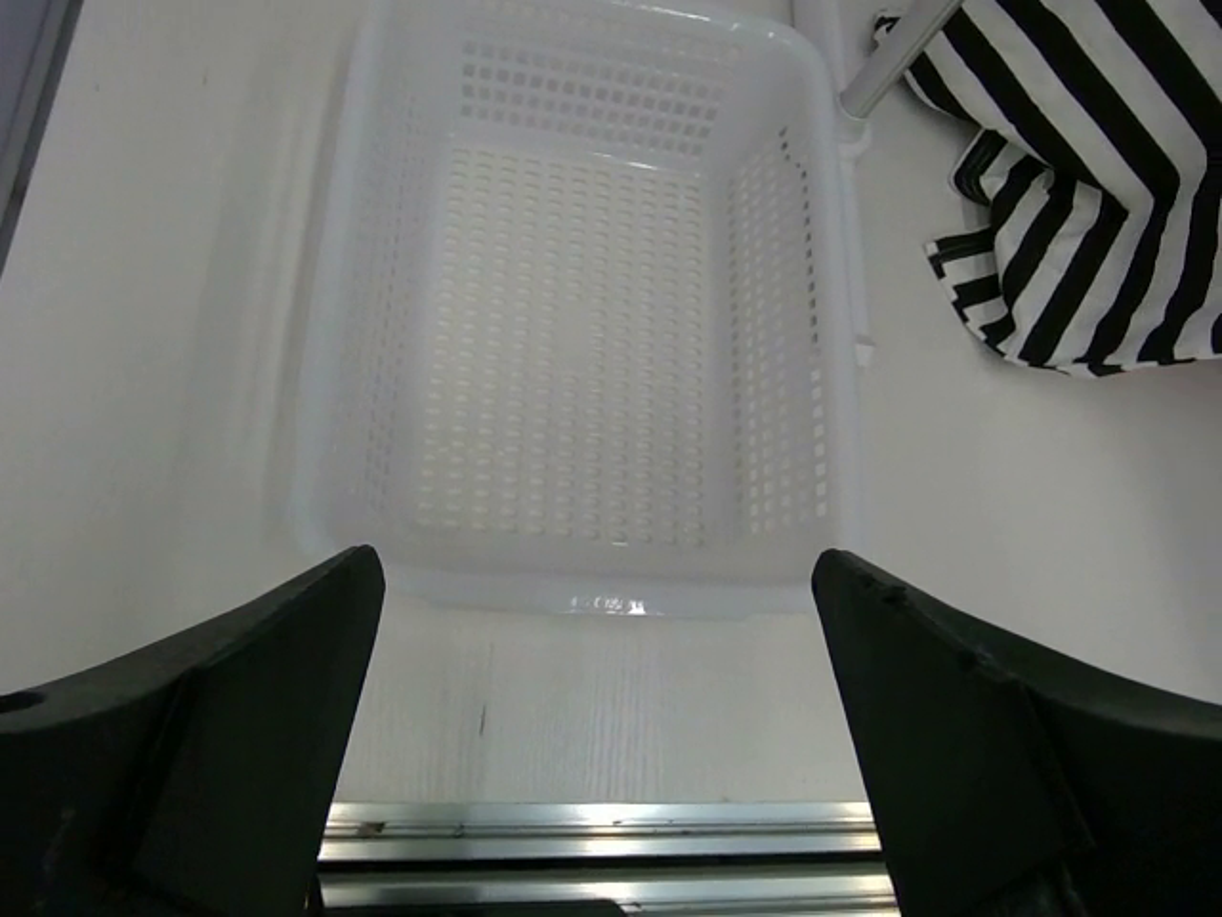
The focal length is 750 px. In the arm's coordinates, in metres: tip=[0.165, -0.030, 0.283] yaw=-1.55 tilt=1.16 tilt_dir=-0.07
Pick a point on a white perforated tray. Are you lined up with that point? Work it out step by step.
White perforated tray: at (579, 396)
Where the gripper would land, going straight down: (502, 638)
Gap right in the image ≈ 0.038 m
Gap up in the image ≈ 0.144 m
Image right, in the arm's axes = (cos(yaw), sin(yaw)) = (cos(-1.55), sin(-1.55)) = (0.021, -1.000)
Image up, in the arm's axes = (-sin(yaw), cos(yaw)) = (1.000, 0.021)
Move = gap right × image right + gap up × image up = 0.038 × (0.021, -1.000) + 0.144 × (1.000, 0.021) = (0.145, -0.035) m
Goal = tip + move = (0.165, -0.030) + (0.145, -0.035) = (0.310, -0.065) m
Distance to move = √(0.145² + (-0.035)²) = 0.149 m
Lined up (within 0.02 m)? 0.149 ≥ 0.02, so no
